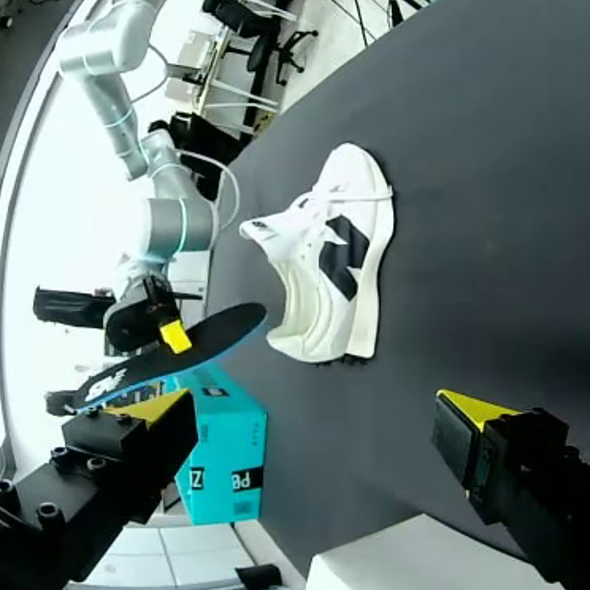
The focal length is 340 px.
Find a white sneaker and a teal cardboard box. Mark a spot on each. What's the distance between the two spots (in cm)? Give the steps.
White sneaker: pixel (324, 245), depth ≈ 38.4 cm
Teal cardboard box: pixel (218, 479), depth ≈ 55.9 cm
Difference across the image ≈ 49.5 cm
Depth difference = 55.9 - 38.4 = 17.5 cm
Total distance = √(difference across the image² + depth difference²) = √(49.5² + 17.5²) = 52.5 cm
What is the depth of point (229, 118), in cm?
350.8
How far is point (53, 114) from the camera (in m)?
2.469
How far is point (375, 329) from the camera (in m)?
0.398
